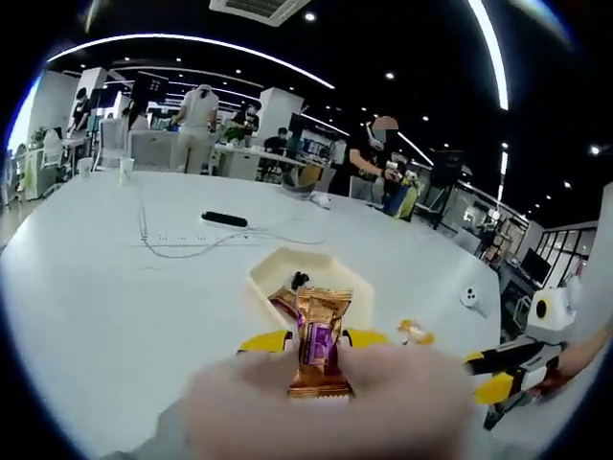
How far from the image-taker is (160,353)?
0.145 meters

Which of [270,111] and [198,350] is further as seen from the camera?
[270,111]

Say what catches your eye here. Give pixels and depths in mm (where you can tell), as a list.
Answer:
- broad white table (96, 287)
- gold-and-purple wrapped candy (320, 343): 106 mm
- cream hexagonal tray (326, 271): 405 mm

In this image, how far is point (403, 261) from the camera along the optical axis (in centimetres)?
62.7

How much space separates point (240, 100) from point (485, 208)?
315.87 inches

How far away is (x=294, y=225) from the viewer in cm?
60.2

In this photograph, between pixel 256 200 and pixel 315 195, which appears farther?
pixel 315 195

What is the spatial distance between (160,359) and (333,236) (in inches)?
21.71

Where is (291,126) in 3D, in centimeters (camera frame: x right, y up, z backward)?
(-41.4, 208.2, -342.2)

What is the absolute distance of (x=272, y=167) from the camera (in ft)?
12.138

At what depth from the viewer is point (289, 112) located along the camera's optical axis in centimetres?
496.5

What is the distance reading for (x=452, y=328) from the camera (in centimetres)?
35.0

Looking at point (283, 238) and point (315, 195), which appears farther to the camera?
point (315, 195)

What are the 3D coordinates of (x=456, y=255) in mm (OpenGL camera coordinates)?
(867, -116, -1006)

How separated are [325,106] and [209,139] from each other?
4.718m

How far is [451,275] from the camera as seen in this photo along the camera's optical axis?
2.176 feet

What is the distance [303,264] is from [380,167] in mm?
1448

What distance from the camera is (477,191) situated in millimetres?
4512
